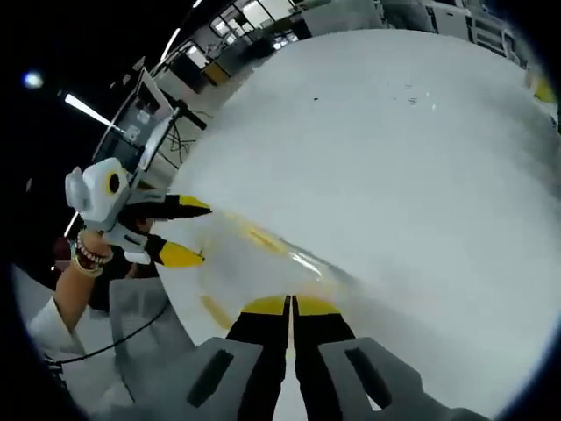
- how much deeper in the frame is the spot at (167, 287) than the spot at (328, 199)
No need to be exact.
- around 134 millimeters
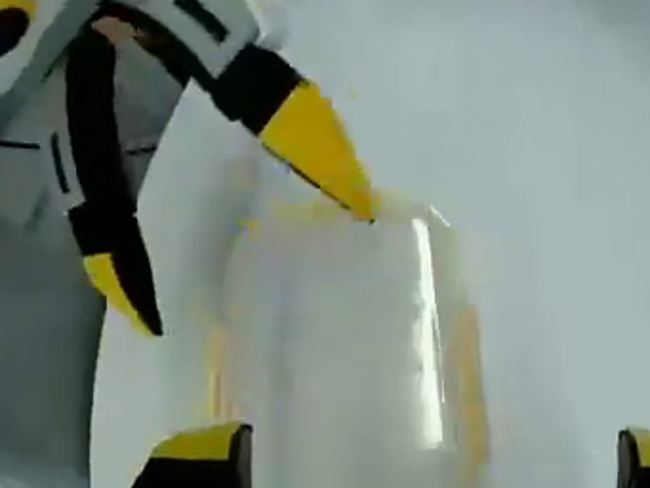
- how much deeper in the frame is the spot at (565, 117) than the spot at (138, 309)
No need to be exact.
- around 98 millimeters
